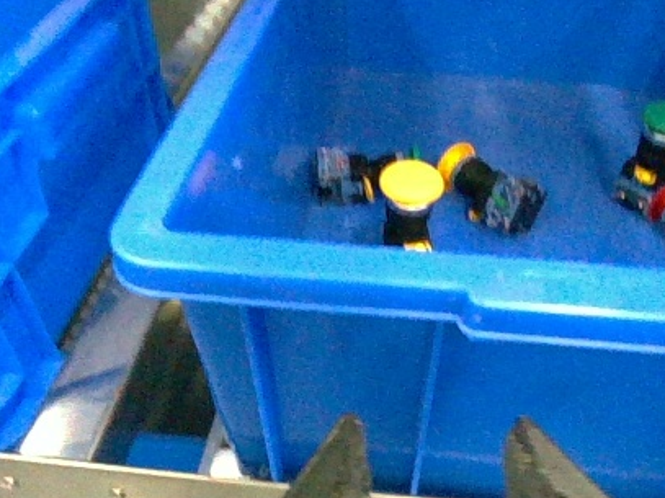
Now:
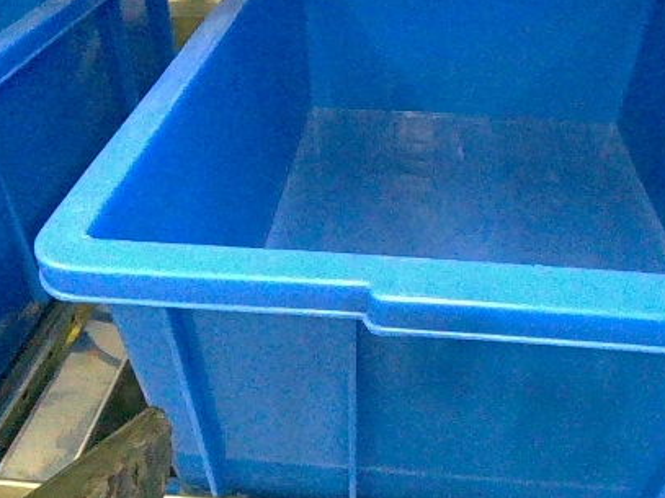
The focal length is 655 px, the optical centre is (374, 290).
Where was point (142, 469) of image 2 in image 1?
on the gripper
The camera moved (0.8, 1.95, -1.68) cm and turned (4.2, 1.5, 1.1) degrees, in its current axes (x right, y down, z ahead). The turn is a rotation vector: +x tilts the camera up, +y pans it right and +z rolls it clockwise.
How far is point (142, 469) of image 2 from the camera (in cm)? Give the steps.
In image 1: it moves with the camera, so can't triangulate
Depth by eye ≈ 8.9 cm
